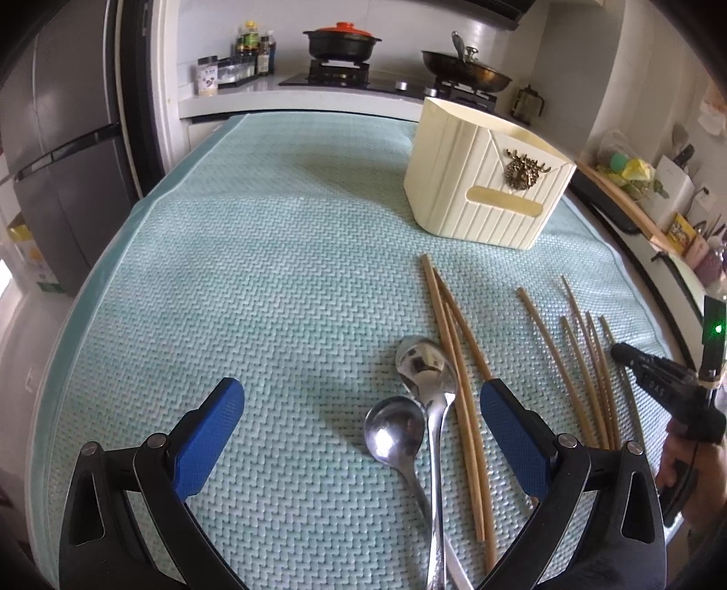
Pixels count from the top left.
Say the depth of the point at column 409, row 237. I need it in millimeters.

approx. 274 mm

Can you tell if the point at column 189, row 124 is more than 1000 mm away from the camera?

no

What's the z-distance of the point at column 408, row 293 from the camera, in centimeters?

approx. 22.2 cm

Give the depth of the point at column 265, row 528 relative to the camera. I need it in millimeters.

approx. 105 mm

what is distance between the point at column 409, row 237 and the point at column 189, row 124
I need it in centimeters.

approx. 67.7 cm

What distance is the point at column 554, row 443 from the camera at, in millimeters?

approx. 61 mm

